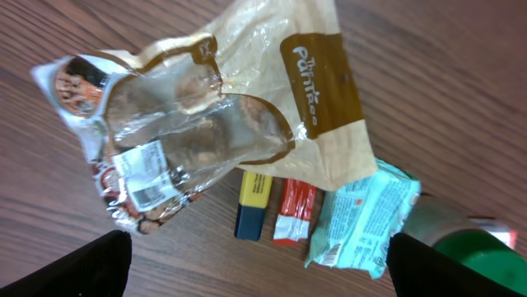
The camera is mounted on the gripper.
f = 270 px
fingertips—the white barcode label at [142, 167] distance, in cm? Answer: 13.4
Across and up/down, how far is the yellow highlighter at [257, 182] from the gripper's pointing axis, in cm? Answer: 0.4 left; 4.9 down
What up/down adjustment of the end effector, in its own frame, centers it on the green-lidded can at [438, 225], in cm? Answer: 6.9 down
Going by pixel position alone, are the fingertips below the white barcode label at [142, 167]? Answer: Yes
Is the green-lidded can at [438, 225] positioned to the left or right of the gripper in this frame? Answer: right
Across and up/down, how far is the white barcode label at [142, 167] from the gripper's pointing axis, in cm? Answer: 8.8 left; 2.3 down
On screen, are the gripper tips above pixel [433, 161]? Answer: No
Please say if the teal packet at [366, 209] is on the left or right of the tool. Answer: right
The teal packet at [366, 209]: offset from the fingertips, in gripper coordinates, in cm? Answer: 8.9 right; 7.1 down; 11.2 forward
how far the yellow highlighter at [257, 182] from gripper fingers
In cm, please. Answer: 12.9
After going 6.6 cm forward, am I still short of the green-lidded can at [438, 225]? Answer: Yes
